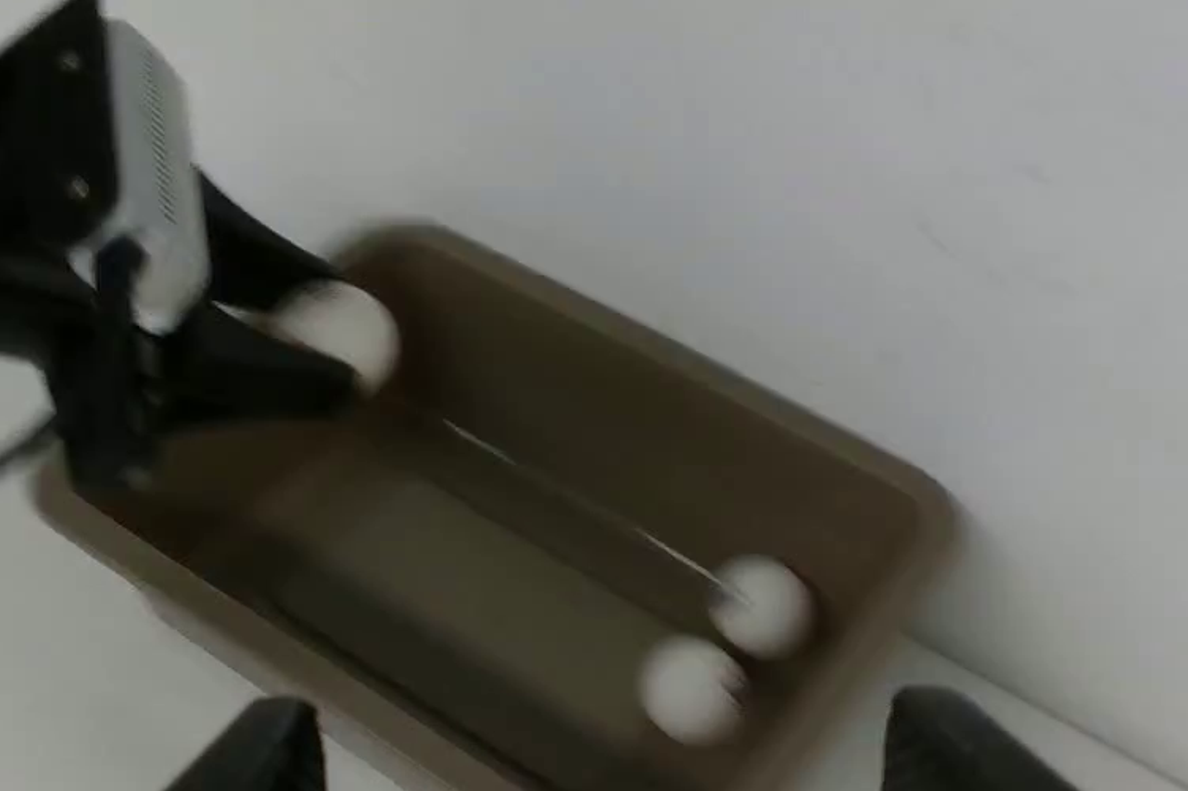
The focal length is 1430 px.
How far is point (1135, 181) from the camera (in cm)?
38.2
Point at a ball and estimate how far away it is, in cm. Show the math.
Location: (690, 681)
Opposite edges: (639, 677), (742, 703)
Span in pixels = sqrt((742 - 639)^2 + (703 - 677)^2) = 106 px
Real span: about 3.0 cm
Distance = focal length * real span / span in pixels = 1430 * 3.0 / 106 = 40.5 cm
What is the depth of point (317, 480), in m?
0.435
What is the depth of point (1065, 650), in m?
0.447
